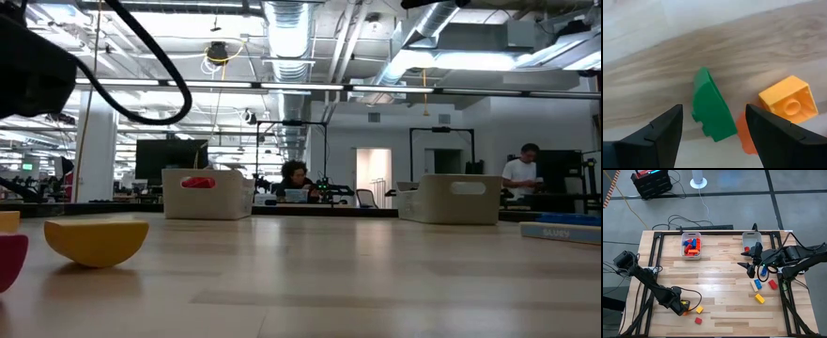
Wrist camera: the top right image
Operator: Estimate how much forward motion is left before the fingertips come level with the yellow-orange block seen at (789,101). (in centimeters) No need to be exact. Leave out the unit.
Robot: 1
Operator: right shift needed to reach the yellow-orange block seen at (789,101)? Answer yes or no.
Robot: yes
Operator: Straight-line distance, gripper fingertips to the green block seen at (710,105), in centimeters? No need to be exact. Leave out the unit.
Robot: 1
